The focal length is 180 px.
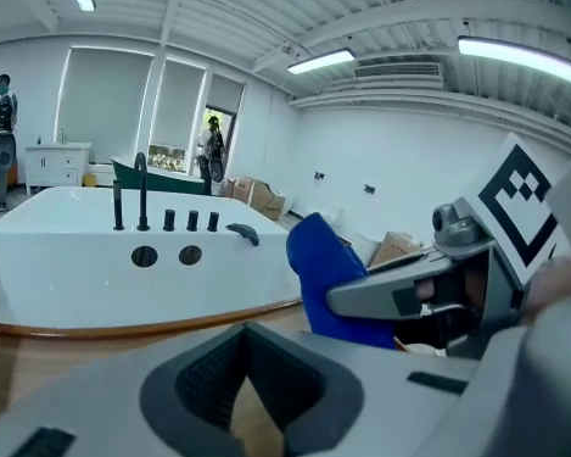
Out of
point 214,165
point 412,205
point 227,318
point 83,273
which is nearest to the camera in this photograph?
point 227,318

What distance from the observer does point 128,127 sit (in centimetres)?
222.2

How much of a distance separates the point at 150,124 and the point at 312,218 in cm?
375.7

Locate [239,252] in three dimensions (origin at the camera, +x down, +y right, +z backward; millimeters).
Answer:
(124, -231, -902)

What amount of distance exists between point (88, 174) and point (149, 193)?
98.43 inches

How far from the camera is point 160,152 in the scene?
111.01 inches

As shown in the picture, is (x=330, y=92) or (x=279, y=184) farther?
(x=279, y=184)

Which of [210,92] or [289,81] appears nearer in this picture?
[210,92]

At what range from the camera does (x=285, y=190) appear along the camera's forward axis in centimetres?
405.3

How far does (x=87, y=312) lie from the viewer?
0.477m

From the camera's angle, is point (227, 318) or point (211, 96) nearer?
point (227, 318)

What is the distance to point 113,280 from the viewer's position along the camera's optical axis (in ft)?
1.757

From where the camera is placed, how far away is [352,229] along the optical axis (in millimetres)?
3345

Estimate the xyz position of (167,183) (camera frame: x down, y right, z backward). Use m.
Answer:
(-0.550, -1.363, -1.843)

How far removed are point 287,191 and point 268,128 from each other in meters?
1.491

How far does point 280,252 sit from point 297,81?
386.1cm

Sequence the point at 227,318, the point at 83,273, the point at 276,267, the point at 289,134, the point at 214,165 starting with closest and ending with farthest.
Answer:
the point at 227,318
the point at 83,273
the point at 276,267
the point at 214,165
the point at 289,134

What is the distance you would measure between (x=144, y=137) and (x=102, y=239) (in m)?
3.184

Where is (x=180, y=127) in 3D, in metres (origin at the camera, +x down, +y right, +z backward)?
(-1.959, -1.889, -2.858)

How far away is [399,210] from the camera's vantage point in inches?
110.51

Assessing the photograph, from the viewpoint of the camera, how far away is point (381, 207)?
118.63 inches

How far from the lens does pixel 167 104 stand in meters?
2.509

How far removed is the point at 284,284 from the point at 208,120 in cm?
306.2
